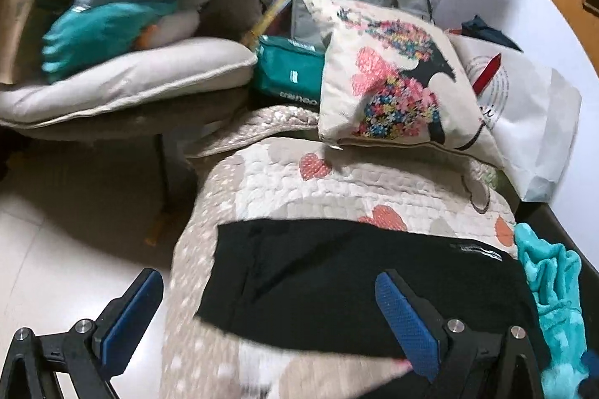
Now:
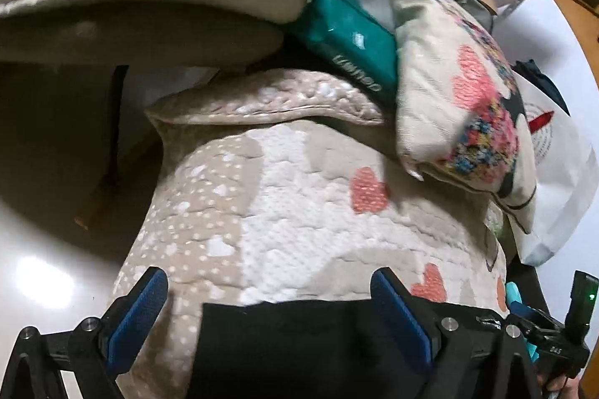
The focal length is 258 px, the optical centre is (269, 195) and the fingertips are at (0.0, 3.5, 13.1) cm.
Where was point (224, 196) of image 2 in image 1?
[226, 184]
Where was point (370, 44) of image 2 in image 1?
[303, 74]
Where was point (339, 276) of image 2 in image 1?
[291, 211]
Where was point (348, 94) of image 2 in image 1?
[295, 113]
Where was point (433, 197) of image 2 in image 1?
[376, 160]
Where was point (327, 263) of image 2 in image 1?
[282, 205]
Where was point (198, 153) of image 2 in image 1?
[213, 170]
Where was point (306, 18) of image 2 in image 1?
[257, 75]
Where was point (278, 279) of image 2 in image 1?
[254, 214]
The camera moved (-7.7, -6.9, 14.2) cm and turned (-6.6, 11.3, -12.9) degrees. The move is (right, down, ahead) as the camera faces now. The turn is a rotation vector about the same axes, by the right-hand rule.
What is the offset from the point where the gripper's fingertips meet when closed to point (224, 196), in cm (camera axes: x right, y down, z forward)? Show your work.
Match in image 1: (226, 184)
Lens distortion: small
With the camera's turn undone = (226, 184) rotated by (6.6, -11.3, 12.9) degrees = (178, 137)
Shift in y = 137 − 196 = -59 px
Pixels from centre = 137 − 195 = -58 px
Depth = (focal length × move down − pixels from centre × move ahead) / shift = (258 × (-6.9) − (-58) × 14.2) / (-59) = (-1780.2 − (-823.6)) / (-59) = -956.6 / (-59) = 16.2 cm
Right of the camera = (x − centre x) × depth / focal length = (224 − 269) × 16.2 / 258 = -2.8 cm
Down from the camera = (y − centre y) × depth / focal length = (196 − 195) × 16.2 / 258 = 0.1 cm
From the fingertips = (right, down, depth) − fingertips = (-2.8, 0.1, 16.2) − (0.0, 3.5, 13.1) = (-2.8, -3.4, 3.1) cm
Is that point where the fingertips would close? no
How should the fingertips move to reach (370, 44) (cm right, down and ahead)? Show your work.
Match in image 1: (303, 74)
Lens distortion: too large to triangulate
Depth by eye ≈ 22.3 cm
Right of the camera ≈ 10.7 cm
Down from the camera ≈ -16.1 cm
From the fingertips = (right, down, depth) − fingertips = (10.7, -16.1, 22.3) − (0.0, 3.5, 13.1) = (10.7, -19.6, 9.2) cm
Is that point where the fingertips would close? no
